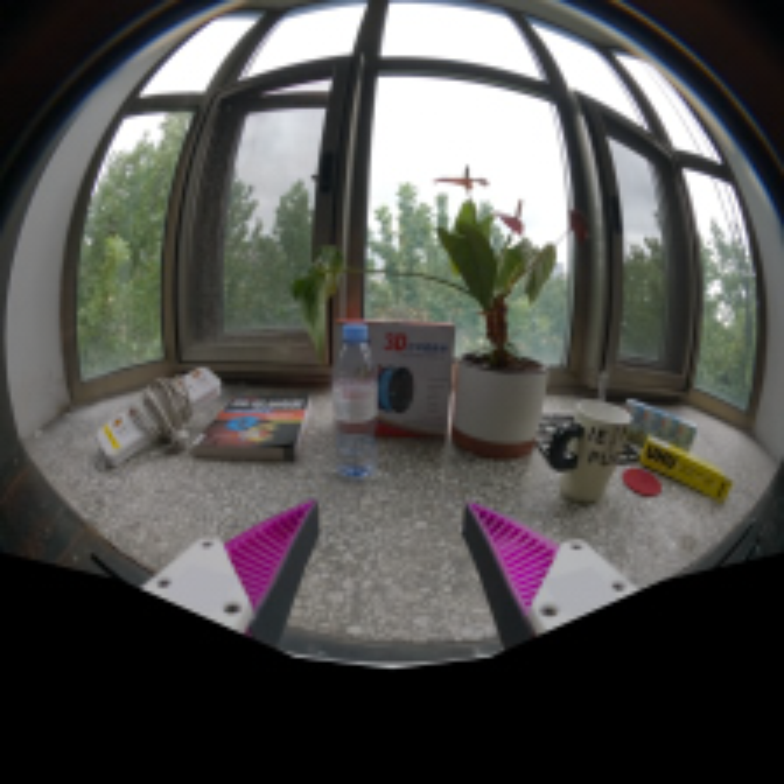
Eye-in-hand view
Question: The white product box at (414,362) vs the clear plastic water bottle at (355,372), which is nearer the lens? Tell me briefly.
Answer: Looks like the clear plastic water bottle.

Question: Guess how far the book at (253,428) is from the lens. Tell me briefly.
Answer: 51.8 cm, roughly.

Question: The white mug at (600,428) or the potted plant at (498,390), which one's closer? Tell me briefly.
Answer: The nearer one is the white mug.

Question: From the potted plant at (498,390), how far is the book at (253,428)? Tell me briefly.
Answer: ~42.9 cm

